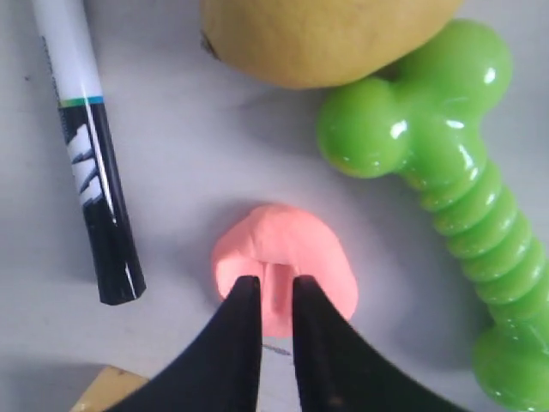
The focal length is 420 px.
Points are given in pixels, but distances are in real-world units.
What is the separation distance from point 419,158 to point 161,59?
93mm

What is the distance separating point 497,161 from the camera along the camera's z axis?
148 millimetres

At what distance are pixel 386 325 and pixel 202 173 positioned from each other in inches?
3.71

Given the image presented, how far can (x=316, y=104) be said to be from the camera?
149 millimetres

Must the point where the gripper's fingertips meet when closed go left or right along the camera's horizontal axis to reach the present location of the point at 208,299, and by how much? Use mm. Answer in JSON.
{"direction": "left", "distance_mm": 28}

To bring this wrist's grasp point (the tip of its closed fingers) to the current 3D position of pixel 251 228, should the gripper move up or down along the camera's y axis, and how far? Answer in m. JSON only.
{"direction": "up", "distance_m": 0.020}

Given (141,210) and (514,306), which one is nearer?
(514,306)

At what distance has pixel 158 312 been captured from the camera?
0.177 meters

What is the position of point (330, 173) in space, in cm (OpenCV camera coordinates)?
(2.1, -0.6, 15.5)

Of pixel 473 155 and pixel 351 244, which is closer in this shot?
pixel 473 155

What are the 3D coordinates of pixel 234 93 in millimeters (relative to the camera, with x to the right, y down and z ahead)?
(-14, -34, 150)

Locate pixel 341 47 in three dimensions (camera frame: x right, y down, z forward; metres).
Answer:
(0.016, -0.033, 0.098)

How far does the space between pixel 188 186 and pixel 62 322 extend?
8.5cm

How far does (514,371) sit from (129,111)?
16.2cm

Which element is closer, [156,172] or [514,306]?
[514,306]

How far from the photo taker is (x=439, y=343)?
6.69 inches

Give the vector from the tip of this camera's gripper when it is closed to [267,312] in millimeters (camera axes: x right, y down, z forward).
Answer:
(-4, 12, 40)

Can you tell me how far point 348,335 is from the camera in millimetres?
85

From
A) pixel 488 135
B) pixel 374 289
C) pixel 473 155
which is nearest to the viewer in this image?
pixel 473 155

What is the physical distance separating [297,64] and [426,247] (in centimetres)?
9.3

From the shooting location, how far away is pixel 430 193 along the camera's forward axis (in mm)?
133

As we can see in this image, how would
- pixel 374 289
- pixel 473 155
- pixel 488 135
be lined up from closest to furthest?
pixel 473 155 < pixel 488 135 < pixel 374 289

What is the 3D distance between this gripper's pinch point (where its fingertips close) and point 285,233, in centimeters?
3.5

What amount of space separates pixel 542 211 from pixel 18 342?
8.61 inches

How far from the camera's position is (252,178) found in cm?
15.8

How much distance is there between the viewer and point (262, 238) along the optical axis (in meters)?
0.150

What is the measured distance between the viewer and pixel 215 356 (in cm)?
7.6
